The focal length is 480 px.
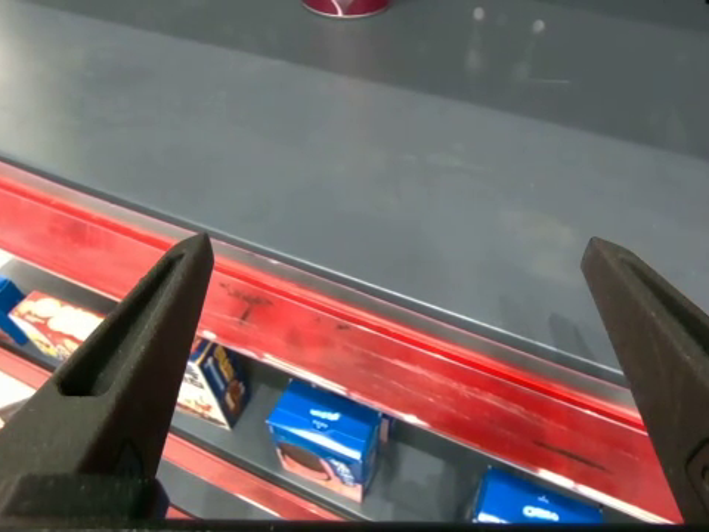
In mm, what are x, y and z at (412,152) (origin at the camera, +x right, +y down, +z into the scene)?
(29, -56, 238)

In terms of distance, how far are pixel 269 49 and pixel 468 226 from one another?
18.7cm

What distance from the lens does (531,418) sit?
0.555ft

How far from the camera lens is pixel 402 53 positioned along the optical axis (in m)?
0.300

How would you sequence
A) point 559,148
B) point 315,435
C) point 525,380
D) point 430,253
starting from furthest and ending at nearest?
1. point 315,435
2. point 559,148
3. point 430,253
4. point 525,380

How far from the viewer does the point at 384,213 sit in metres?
0.212

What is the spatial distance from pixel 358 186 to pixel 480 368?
0.328 ft

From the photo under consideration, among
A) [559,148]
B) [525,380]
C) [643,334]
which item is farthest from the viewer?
[559,148]

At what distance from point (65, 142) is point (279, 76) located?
120mm

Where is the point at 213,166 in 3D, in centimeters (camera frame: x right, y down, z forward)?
(-6.8, -4.8, 23.4)

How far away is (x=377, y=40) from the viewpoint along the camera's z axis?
1.022 feet

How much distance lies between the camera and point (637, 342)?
99 mm

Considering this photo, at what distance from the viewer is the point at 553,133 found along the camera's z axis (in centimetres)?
24.5

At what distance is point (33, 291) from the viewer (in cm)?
59.3

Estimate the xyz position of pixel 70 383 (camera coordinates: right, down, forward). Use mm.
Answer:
(-46, 19, 79)

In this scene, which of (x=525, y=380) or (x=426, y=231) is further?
(x=426, y=231)

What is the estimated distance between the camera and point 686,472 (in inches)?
3.26

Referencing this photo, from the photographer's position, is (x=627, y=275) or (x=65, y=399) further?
(x=627, y=275)

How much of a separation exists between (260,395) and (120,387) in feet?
1.783

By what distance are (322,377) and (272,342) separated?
0.085 feet

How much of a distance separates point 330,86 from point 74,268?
16.5cm

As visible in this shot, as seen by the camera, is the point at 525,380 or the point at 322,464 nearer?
the point at 525,380

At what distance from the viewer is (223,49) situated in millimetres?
307
